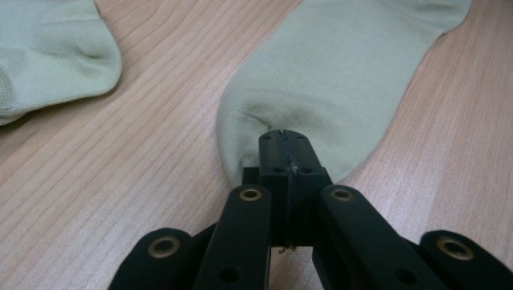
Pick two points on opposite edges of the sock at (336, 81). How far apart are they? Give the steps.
Physical span ≈ 7.7 cm
Edge pixels: (271, 36), (391, 119)
Span in pixels = √((391 − 271)² + (119 − 36)²) = 146 px
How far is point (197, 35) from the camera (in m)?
0.150
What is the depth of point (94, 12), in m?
0.139
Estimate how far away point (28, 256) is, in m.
0.096
